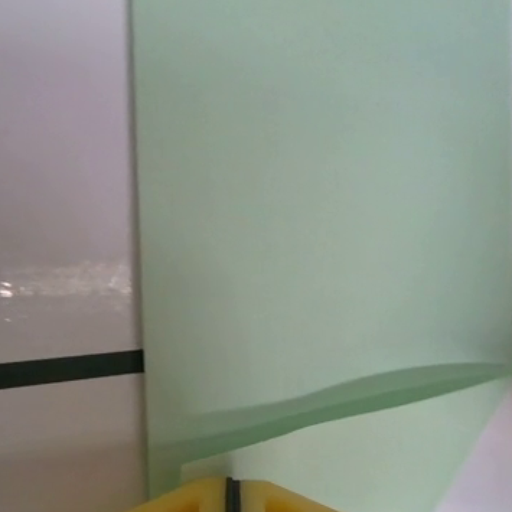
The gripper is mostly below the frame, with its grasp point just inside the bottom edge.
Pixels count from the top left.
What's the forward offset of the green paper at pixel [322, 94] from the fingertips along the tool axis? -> 0.050 m
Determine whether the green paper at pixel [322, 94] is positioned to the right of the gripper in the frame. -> yes
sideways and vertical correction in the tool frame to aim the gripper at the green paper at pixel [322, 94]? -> 0.018 m to the right / 0.059 m up
